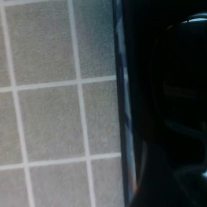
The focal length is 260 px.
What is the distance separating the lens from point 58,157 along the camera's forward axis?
0.537ft

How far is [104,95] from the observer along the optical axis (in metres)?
0.158

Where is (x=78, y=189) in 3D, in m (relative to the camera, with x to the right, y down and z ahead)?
(-0.016, 0.056, 0.168)

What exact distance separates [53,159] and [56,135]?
0.053ft

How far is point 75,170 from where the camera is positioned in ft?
0.544

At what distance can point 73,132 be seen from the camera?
6.34 inches

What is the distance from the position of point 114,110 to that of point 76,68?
0.035m

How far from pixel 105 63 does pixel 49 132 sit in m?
0.055

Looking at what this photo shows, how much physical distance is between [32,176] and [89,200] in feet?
0.131

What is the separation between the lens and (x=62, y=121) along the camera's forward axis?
16.0 centimetres

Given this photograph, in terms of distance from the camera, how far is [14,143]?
16.1 centimetres

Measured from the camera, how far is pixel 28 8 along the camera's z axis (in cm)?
14.9

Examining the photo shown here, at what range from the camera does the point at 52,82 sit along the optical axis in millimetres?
156

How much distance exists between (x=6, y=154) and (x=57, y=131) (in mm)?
35

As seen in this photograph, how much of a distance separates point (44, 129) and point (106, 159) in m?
0.044

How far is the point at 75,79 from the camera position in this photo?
156mm

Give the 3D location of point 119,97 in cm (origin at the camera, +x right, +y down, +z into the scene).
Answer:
(1.0, -0.4, 15.8)

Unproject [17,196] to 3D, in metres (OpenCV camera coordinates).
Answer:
(-0.055, 0.060, 0.166)
